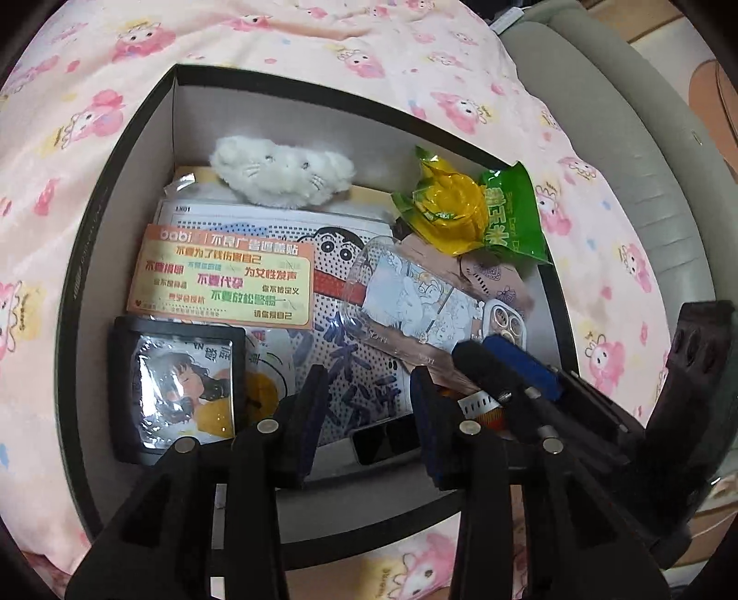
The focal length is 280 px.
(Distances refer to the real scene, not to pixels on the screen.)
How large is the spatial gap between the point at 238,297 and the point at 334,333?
0.193 feet

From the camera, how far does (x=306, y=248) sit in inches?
6.70

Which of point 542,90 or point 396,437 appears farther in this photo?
point 542,90

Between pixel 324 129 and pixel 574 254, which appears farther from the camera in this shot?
pixel 574 254

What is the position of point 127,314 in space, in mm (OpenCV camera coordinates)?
(-127, 7, 111)

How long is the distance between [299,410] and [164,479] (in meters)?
0.05

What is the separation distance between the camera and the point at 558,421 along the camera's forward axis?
0.266 ft

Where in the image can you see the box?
[138,120]

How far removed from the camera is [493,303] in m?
0.21

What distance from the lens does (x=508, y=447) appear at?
69 mm

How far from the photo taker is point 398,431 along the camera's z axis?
0.16 metres

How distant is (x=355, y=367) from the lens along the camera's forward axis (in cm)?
16.4

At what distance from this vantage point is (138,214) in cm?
11.6

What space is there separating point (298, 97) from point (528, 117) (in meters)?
0.52

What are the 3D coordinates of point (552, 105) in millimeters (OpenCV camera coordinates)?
(521, -551, 530)

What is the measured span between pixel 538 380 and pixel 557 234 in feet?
0.88

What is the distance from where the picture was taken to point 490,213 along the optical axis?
227 mm
